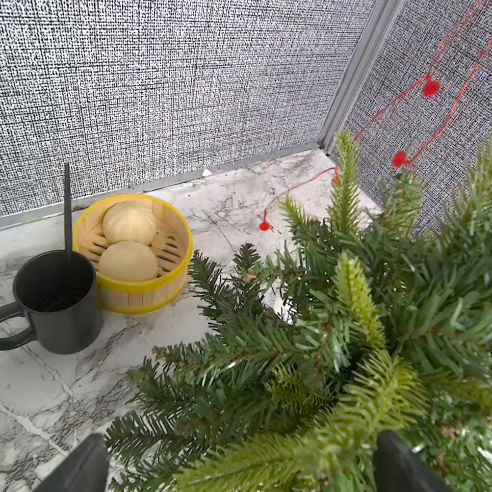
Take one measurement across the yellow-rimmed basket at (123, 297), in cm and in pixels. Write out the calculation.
Physical span ≈ 17.1 cm
Edges: (112, 196), (164, 305)
Span in pixels = √((164 − 112)² + (305 − 196)²) = 121 px
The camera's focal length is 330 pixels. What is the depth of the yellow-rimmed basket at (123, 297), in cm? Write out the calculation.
Distance from the camera = focal length × physical span ÷ span in pixels = 330 × 17.1 ÷ 121 = 46.6 cm
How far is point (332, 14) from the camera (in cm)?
61.8
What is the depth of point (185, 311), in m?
0.47
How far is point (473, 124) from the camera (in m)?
0.62
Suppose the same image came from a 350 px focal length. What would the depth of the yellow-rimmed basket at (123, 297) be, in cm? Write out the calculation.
Distance from the camera = focal length × physical span ÷ span in pixels = 350 × 17.1 ÷ 121 = 49.5 cm
